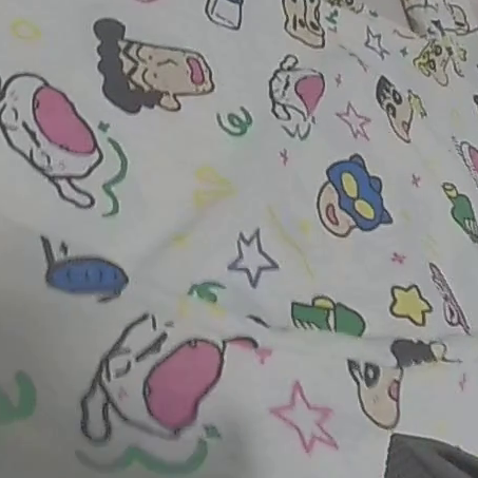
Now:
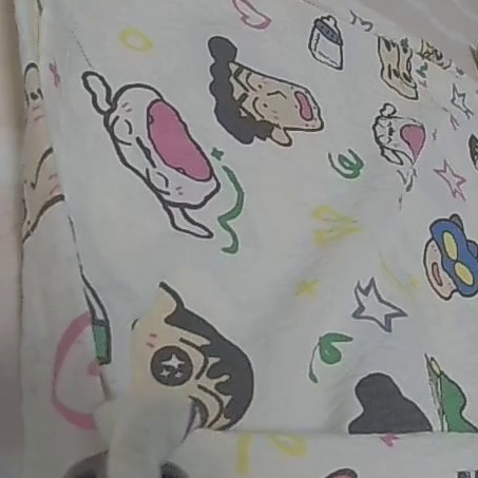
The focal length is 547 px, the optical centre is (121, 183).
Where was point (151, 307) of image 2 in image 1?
[33, 270]
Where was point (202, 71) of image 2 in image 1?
[89, 52]
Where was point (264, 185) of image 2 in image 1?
[149, 150]
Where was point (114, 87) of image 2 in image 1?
[3, 76]
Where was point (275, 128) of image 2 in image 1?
[164, 95]
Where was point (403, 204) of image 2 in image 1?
[292, 155]
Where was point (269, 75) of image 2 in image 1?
[160, 45]
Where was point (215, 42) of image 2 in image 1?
[102, 24]
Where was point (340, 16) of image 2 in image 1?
out of view
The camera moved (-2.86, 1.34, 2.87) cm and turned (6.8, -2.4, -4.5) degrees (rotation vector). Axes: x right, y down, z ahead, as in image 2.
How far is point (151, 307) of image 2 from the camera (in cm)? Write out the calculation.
Same point in image 1: (33, 270)
Lens distortion: small
Corrected for the turn = (33, 270) rotated by (-6.8, 2.4, 4.5) degrees = (45, 331)
Shift in x = 45 - 151 = -106 px
Pixels from centre = 45 - 121 = -76 px
Depth = (focal length * move right - pixels from centre * move ahead) / shift = (547 * (-2.86) - (-76) * 2.87) / (-106) = (-1564.42 - (-218.12)) / (-106) = -1346.3 / (-106) = 12.7 cm
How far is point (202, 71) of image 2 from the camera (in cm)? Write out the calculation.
Same point in image 1: (89, 52)
Lens distortion: small
Corrected for the turn = (89, 52) rotated by (-6.8, 2.4, 4.5) degrees = (120, 118)
Shift in x = 120 - 202 = -82 px
Pixels from centre = 120 - 121 = -1 px
Depth = (focal length * move right - pixels from centre * move ahead) / shift = (547 * (-2.86) - (-1) * 2.87) / (-82) = (-1564.42 - (-2.87)) / (-82) = -1561.55 / (-82) = 19.0 cm
